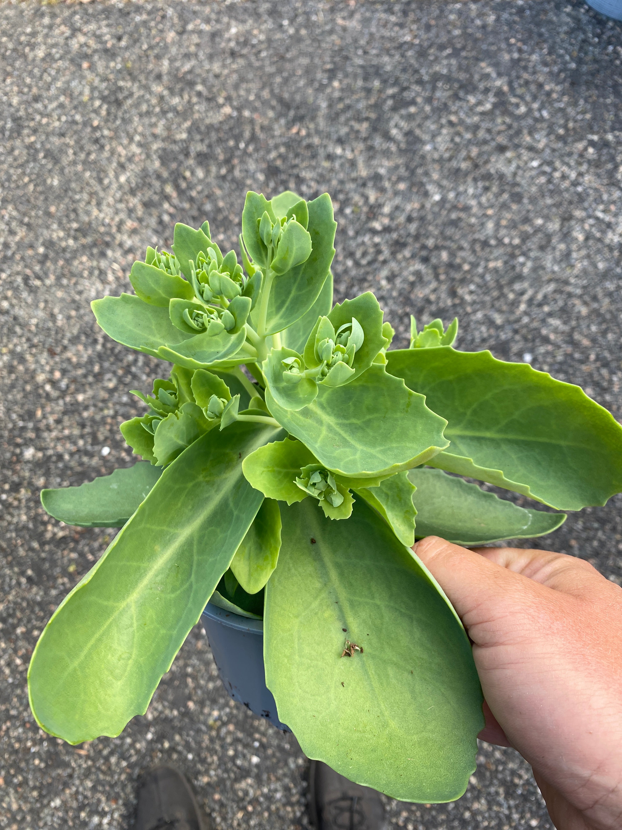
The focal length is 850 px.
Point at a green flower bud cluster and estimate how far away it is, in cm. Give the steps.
Location: (327, 354)
Endpoints: (287, 382), (361, 329)
Apparent size = √((361 - 287)² + (382 - 329)²) = 91 px
Actual size ≈ 2.9 cm
Distance = focal length × actual size / apparent size = 850 × 2.9 / 91 = 27.1 cm
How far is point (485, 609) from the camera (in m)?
0.302
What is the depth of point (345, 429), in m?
0.289
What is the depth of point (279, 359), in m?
0.278
